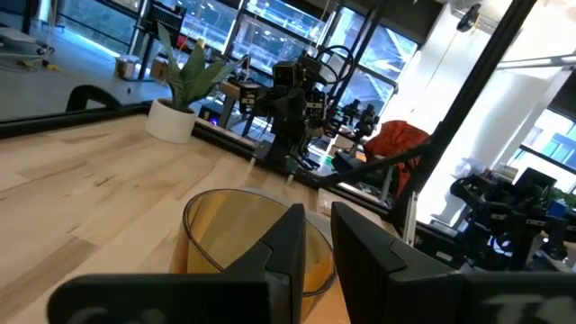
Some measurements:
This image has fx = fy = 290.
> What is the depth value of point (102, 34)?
It's 424.6 centimetres away.
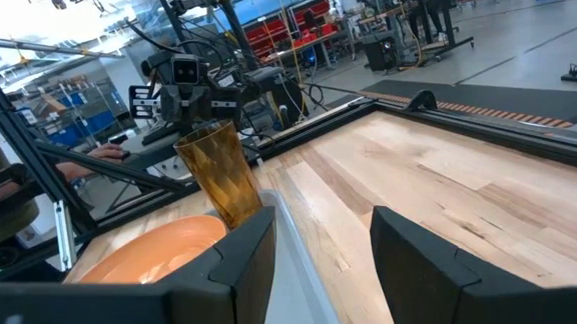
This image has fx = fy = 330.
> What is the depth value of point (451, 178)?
It's 42.5 centimetres away.
